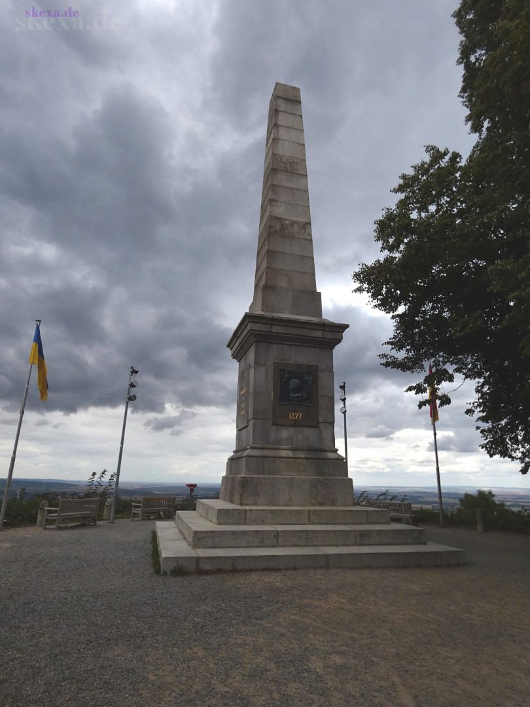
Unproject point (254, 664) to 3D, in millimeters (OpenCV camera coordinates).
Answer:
(-87, 2657, 3713)

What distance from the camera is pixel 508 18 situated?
11078 mm

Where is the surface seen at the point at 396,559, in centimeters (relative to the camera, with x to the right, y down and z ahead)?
(233, 363, 766)

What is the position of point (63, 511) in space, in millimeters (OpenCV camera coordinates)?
(-6040, 4729, 12984)

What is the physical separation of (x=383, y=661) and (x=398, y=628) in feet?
2.90

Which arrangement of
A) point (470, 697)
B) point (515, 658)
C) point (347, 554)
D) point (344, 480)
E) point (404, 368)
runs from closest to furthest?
point (470, 697)
point (515, 658)
point (347, 554)
point (344, 480)
point (404, 368)

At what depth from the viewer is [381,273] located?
14.2 meters

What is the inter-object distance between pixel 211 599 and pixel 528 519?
1480cm

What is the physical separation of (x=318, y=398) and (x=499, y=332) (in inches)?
255

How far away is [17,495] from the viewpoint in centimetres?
1717

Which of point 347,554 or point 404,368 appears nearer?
point 347,554

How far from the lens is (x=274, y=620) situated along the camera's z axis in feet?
15.6

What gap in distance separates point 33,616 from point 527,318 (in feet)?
34.6

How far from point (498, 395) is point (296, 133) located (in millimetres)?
10005

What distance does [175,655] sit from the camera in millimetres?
3816

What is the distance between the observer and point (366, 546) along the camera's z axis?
8062 mm

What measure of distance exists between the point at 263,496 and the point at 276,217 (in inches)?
286

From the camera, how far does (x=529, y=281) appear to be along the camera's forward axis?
9.46 meters

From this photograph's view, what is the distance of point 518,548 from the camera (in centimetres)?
1122

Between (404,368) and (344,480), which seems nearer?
(344,480)

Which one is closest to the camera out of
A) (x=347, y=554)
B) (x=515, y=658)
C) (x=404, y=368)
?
(x=515, y=658)

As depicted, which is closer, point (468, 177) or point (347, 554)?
point (347, 554)

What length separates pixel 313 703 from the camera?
3.15 metres
